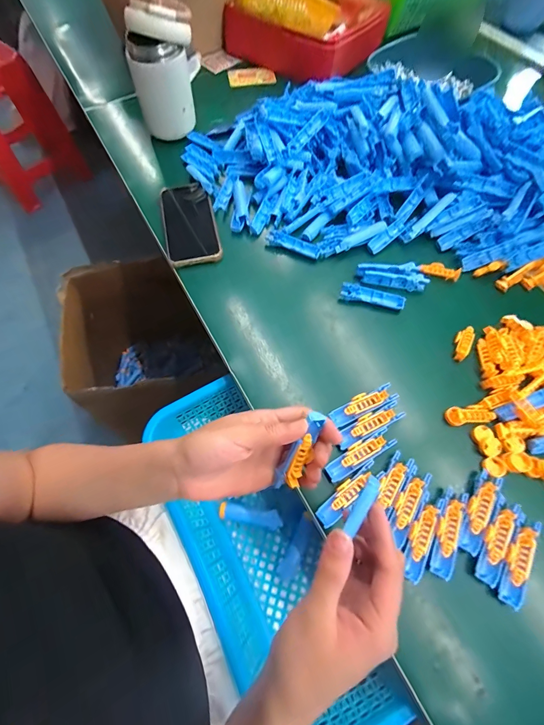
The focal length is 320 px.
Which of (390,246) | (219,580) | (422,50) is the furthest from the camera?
(422,50)

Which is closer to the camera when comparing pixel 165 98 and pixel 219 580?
pixel 219 580

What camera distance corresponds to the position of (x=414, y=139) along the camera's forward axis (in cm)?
47.4

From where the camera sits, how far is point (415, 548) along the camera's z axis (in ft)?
0.953

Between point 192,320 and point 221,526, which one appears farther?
point 192,320

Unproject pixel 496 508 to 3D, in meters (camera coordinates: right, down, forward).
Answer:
(0.206, 0.137, 0.310)

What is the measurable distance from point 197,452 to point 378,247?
0.369 metres

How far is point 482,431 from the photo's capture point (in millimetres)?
347

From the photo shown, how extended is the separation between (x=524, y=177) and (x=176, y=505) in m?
0.607

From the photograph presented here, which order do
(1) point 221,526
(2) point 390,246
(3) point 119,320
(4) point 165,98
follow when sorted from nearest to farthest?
(1) point 221,526 → (2) point 390,246 → (4) point 165,98 → (3) point 119,320

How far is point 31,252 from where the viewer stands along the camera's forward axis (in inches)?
61.40

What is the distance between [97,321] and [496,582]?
1110 mm

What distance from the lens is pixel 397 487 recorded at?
1.024ft

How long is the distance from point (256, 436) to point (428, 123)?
1.653 ft

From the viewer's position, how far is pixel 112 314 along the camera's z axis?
101.8 centimetres

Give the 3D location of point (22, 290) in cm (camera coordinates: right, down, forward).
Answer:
(-140.9, -39.9, 173.2)

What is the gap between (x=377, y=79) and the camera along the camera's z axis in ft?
1.719

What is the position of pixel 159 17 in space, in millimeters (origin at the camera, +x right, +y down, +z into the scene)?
(-155, -467, 444)

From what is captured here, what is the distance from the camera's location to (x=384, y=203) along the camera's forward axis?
1.590ft

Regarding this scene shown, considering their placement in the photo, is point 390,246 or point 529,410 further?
point 390,246

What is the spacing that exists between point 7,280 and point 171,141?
5.661ft

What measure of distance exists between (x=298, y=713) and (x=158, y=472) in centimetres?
17.5

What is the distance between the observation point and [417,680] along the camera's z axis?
26.4 centimetres
